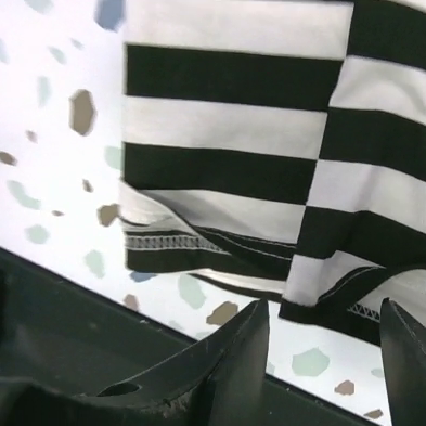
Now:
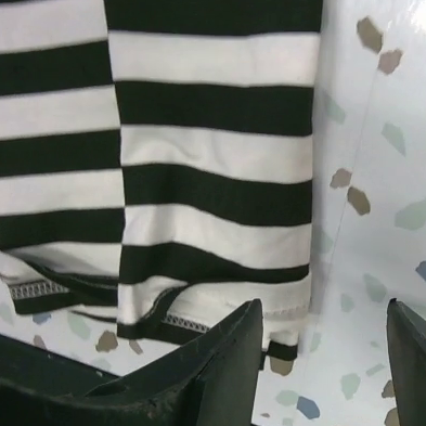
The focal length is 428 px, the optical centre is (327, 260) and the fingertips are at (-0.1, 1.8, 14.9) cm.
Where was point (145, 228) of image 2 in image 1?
[351, 191]
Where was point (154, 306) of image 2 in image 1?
[336, 288]
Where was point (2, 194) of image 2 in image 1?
[147, 118]
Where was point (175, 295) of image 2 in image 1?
[379, 279]
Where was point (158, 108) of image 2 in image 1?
[405, 43]
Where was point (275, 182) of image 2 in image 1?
out of view
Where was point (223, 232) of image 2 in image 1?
out of view
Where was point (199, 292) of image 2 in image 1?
[397, 278]
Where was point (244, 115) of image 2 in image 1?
out of view
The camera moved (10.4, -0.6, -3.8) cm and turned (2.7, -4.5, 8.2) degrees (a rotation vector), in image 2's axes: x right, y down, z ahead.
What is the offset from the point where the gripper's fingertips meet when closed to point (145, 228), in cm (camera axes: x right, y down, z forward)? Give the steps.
Same point in image 1: (351, 191)
Lens distortion: small
Without the rotation = (351, 191) rotated by (-2.7, 4.5, -8.2) degrees = (376, 206)
Shift in x = 376 - 145 = 231 px
Pixels from centre = 376 - 327 = 49 px
Depth = (focal length × move right - pixels from centre × move ahead) / shift = (428 × 10.4 - 49 × (-3.8)) / 231 = (4451.2 - (-186.2)) / 231 = 4637.4 / 231 = 20.1 cm
Right of the camera = (x - centre x) × depth / focal length = (145 - 327) × 20.1 / 428 = -8.5 cm
Down from the camera = (y - centre y) × depth / focal length = (228 - 260) × 20.1 / 428 = -1.5 cm
Offset = (right, down, depth) - fingertips = (-8.5, -1.5, 20.1) - (-0.1, 1.8, 14.9) = (-8.4, -3.3, 5.2) cm
Would closing now pinch that exact spot? no
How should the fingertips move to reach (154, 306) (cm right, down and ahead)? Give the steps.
Same point in image 1: (336, 288)
Lens distortion: small
Without the rotation = (336, 288) rotated by (-2.7, 4.5, -8.2) degrees = (375, 304)
Shift in x = 375 - 154 = 221 px
Pixels from centre = 375 - 327 = 48 px
Depth = (focal length × move right - pixels from centre × move ahead) / shift = (428 × 10.4 - 48 × (-3.8)) / 221 = (4451.2 - (-182.4)) / 221 = 4633.6 / 221 = 21.0 cm
Right of the camera = (x - centre x) × depth / focal length = (154 - 327) × 21.0 / 428 = -8.5 cm
Down from the camera = (y - centre y) × depth / focal length = (306 - 260) × 21.0 / 428 = 2.3 cm
Offset = (right, down, depth) - fingertips = (-8.5, 2.3, 21.0) - (-0.1, 1.8, 14.9) = (-8.4, 0.5, 6.1) cm
Would closing now pinch that exact spot? no
